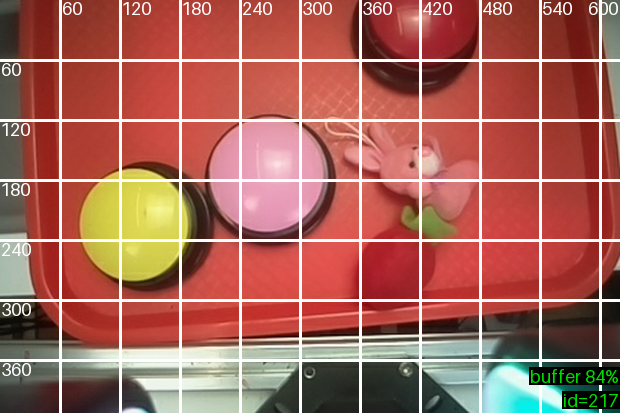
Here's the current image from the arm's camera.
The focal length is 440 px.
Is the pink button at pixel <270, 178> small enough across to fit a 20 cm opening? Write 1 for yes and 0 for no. 1
